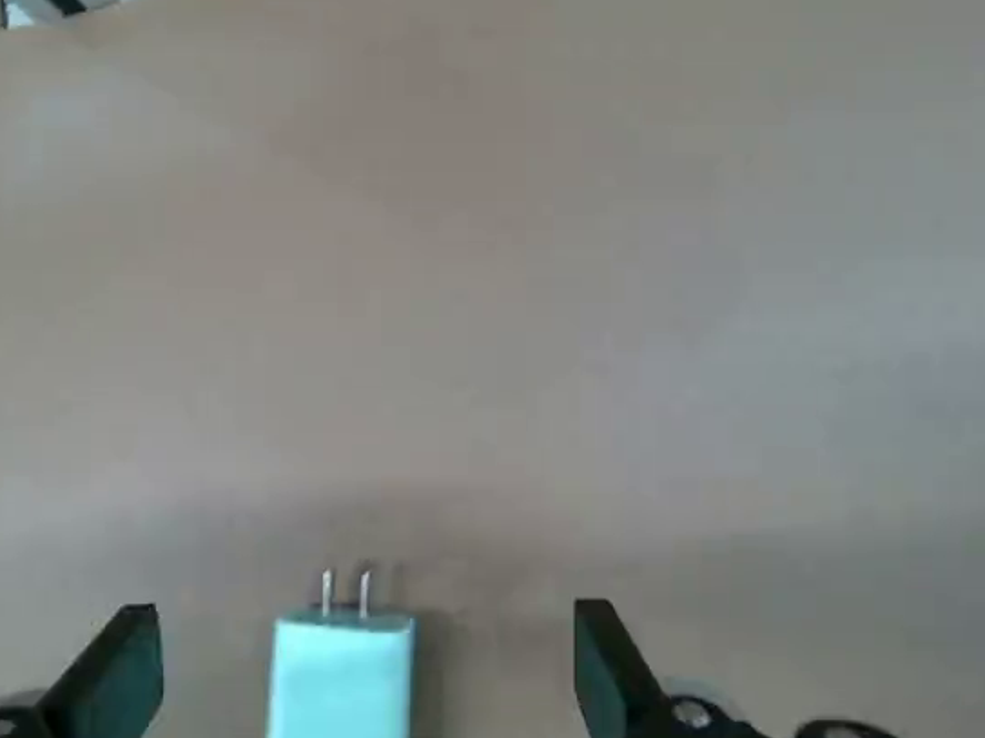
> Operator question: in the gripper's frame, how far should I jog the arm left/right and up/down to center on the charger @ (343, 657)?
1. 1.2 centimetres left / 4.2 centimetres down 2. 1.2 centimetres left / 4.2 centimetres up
1
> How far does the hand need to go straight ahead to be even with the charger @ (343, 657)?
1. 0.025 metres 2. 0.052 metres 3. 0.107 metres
2
